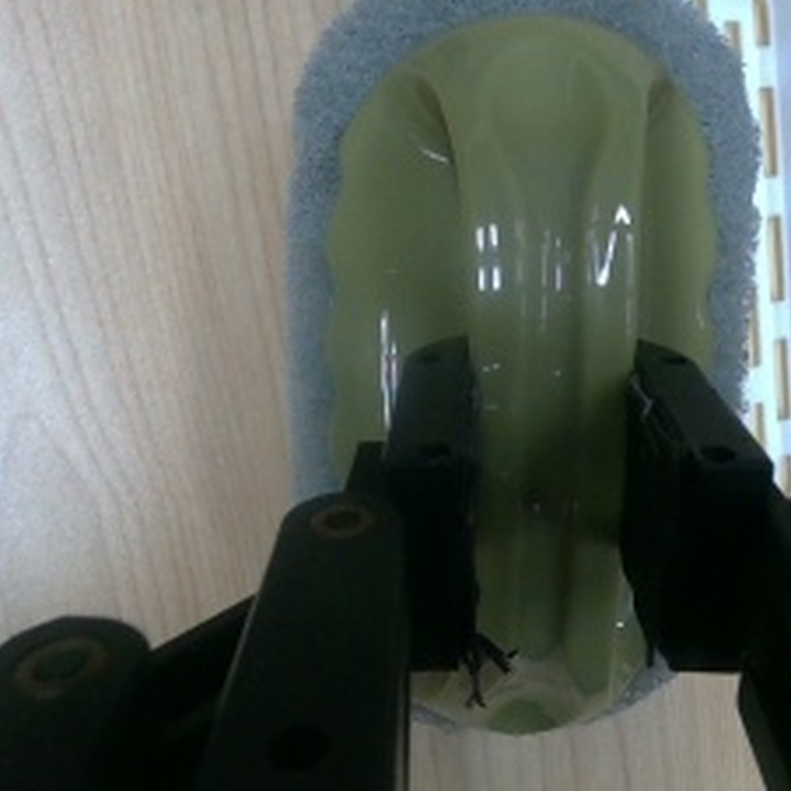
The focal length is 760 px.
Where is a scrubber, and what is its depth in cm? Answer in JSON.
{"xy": [523, 215], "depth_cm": 9.1}
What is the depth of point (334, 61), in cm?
10.3
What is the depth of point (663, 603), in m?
0.081
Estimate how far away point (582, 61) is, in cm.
9.2
